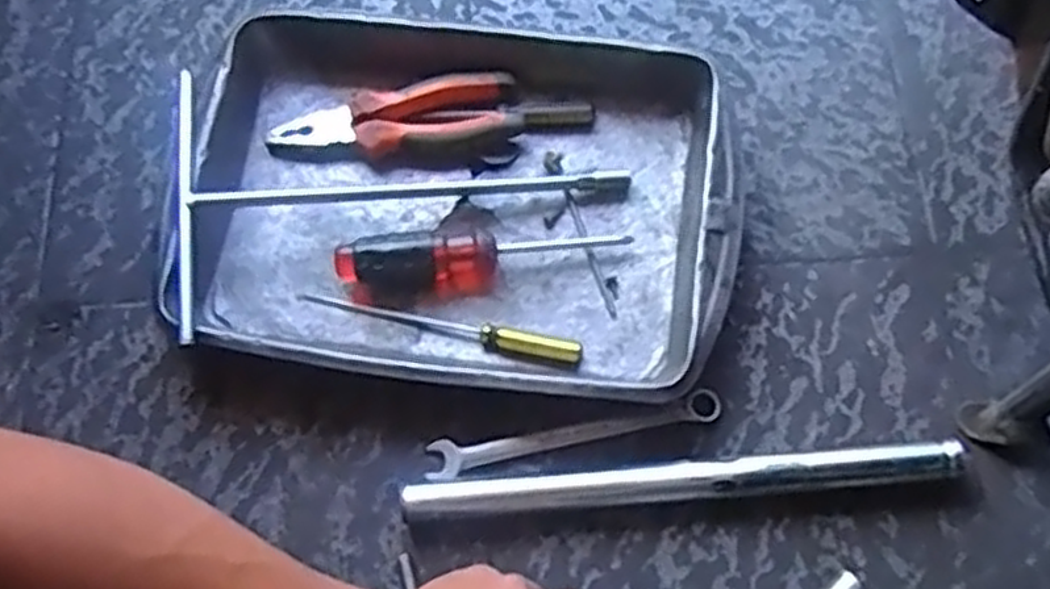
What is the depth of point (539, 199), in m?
0.603
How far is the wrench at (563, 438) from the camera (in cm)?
59.1
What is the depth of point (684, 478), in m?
0.561
